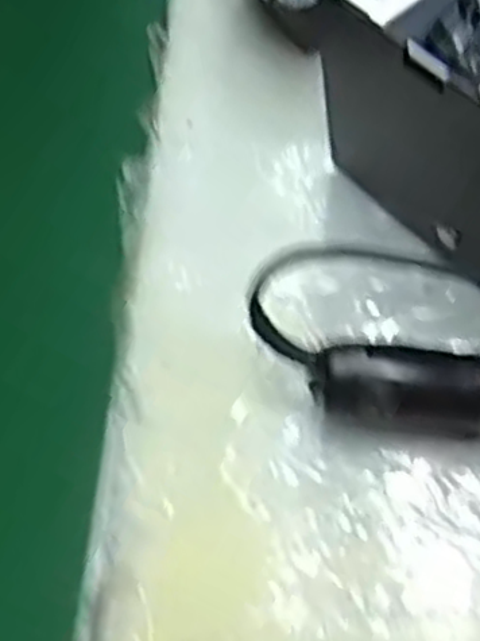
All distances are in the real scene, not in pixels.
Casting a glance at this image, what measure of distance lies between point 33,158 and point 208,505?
1.285 ft

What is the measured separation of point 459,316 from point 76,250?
1.257 feet

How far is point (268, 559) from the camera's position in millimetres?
440

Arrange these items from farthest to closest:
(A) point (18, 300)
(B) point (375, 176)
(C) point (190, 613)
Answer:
1. (A) point (18, 300)
2. (B) point (375, 176)
3. (C) point (190, 613)

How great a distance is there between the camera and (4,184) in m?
0.761

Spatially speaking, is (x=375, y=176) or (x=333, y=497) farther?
(x=375, y=176)

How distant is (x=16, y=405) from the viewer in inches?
31.63

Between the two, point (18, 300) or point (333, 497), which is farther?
point (18, 300)

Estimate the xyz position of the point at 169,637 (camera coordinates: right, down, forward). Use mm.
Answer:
(-29, 141, 434)

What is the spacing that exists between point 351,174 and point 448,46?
0.098m

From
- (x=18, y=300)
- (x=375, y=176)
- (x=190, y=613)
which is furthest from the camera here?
(x=18, y=300)

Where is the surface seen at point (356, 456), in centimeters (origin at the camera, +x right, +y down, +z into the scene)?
(5.8, 6.7, 45.7)

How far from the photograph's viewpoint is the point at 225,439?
46.8cm

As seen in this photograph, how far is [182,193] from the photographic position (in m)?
0.571

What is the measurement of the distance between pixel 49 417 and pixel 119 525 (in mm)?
352

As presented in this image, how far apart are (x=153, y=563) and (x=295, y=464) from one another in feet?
0.261

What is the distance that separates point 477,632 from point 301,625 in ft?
0.259

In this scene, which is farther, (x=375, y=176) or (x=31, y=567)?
(x=31, y=567)

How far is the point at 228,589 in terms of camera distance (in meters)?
0.438

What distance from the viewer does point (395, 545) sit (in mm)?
436

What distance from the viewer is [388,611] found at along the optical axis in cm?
42.1

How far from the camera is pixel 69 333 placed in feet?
2.603

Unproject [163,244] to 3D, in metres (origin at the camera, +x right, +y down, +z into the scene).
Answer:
(-0.043, -0.045, 0.558)
